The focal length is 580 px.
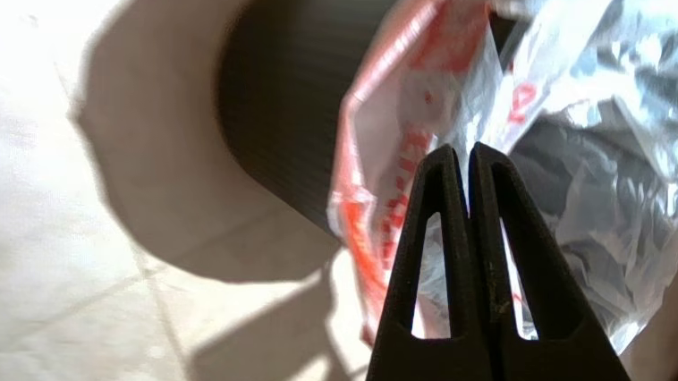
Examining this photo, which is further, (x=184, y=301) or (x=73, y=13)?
(x=184, y=301)

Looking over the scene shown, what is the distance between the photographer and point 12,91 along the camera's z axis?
1.260 ft

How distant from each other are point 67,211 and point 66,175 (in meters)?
0.026

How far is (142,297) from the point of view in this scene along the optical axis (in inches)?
18.54

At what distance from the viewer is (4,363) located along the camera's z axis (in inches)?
16.80

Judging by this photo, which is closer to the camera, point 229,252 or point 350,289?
point 229,252

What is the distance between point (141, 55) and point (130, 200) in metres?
0.105

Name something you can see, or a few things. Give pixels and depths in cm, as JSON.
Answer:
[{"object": "bin", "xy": [285, 104], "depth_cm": 38.2}]

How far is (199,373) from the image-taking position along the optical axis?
520 millimetres

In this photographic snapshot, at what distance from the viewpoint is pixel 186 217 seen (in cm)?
47.3

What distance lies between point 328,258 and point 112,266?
196 millimetres

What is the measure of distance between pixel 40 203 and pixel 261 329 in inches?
8.63

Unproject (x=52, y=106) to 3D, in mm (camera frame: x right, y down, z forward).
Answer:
(-183, -54, 399)

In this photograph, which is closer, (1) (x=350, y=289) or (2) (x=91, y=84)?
(2) (x=91, y=84)

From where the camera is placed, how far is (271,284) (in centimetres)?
53.7

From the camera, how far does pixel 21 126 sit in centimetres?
39.2

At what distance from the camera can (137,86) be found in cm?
42.5

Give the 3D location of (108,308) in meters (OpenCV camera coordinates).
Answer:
(-0.170, 0.088, 0.458)
